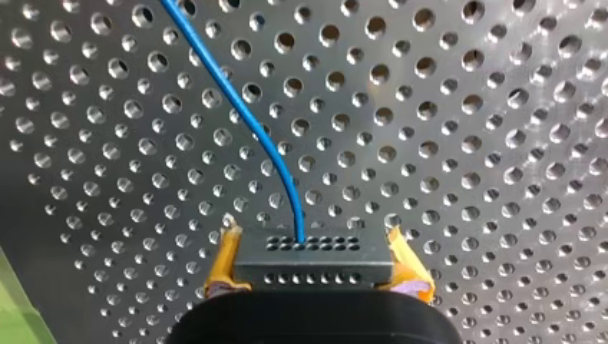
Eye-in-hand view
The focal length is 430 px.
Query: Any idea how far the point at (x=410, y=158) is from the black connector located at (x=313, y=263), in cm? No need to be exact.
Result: roughly 12 centimetres
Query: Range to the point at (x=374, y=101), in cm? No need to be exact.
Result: roughly 20 centimetres
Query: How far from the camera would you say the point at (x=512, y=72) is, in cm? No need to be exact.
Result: roughly 19 centimetres
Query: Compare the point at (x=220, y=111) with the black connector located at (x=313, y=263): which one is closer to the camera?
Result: the black connector located at (x=313, y=263)
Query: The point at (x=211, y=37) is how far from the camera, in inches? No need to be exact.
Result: roughly 8 inches
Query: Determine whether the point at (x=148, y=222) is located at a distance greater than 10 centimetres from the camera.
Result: yes
